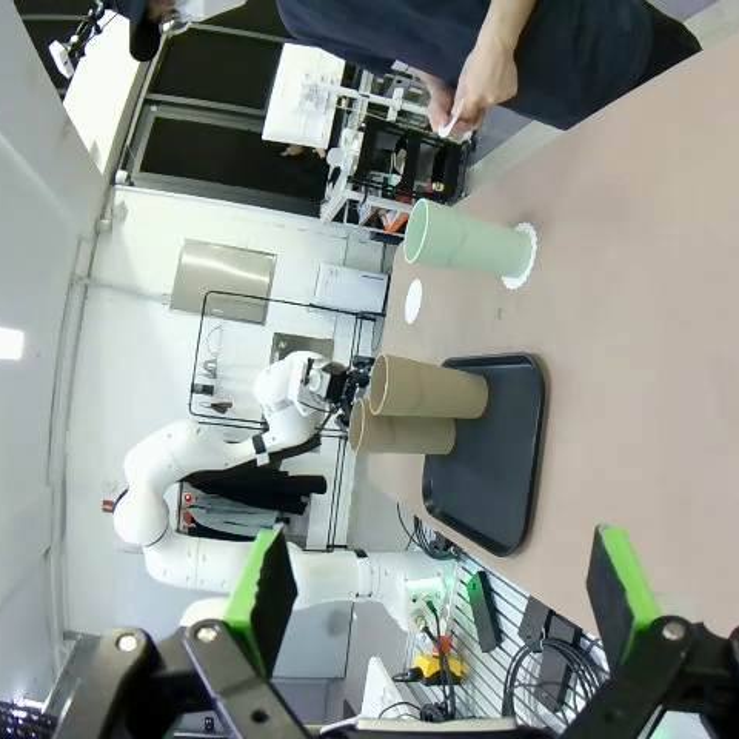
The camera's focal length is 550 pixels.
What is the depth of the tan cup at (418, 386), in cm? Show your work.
Actual size ~ 16.8 cm
Edge pixels: (371, 384), (487, 389)
Size in pixels = sqrt((487 - 371)**2 + (389 - 384)**2) = 116 px
Distance from the camera = focal length * actual size / size in pixels = 550 * 16.8 / 116 = 79.7 cm
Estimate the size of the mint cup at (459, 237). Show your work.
Actual size ~ 17.3 cm
Edge pixels: (406, 229), (531, 248)
Size in pixels = sqrt((531 - 406)**2 + (248 - 229)**2) = 126 px
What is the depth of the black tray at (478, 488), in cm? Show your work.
Actual size ~ 26.7 cm
Edge pixels: (473, 541), (493, 356)
Size in pixels = sqrt((493 - 473)**2 + (541 - 356)**2) = 186 px
Distance from the camera = focal length * actual size / size in pixels = 550 * 26.7 / 186 = 79.0 cm
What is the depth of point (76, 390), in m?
4.02
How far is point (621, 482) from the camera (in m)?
0.51
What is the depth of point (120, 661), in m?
0.09
